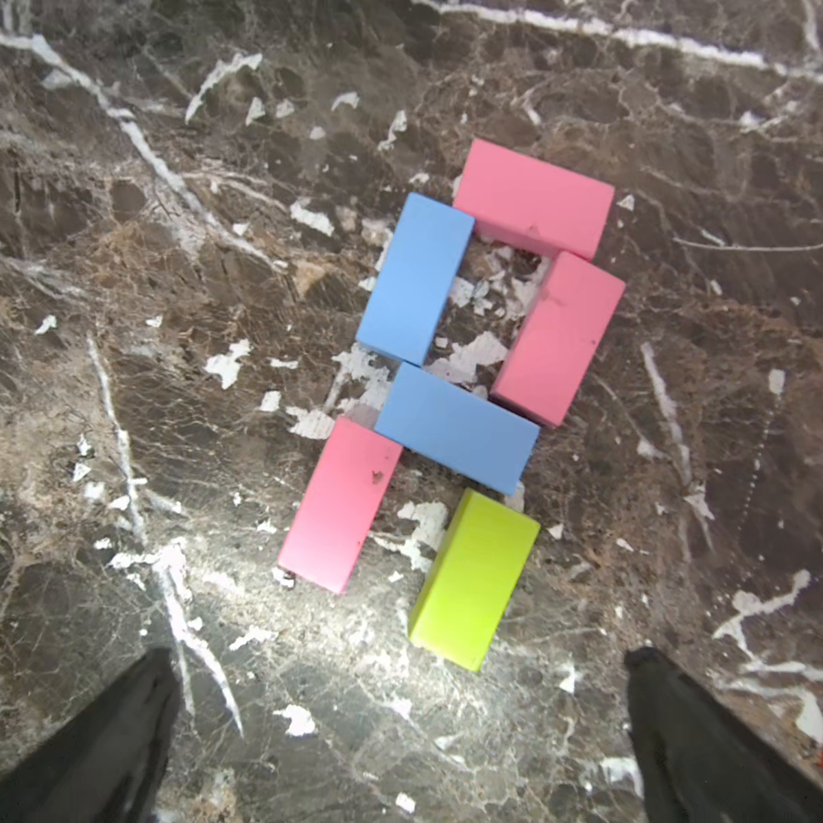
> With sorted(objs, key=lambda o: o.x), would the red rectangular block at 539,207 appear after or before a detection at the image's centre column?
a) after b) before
a)
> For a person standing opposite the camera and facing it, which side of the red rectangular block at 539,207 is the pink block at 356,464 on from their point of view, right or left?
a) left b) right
b)
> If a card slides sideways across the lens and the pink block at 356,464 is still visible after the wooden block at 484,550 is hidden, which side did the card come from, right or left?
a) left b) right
b)
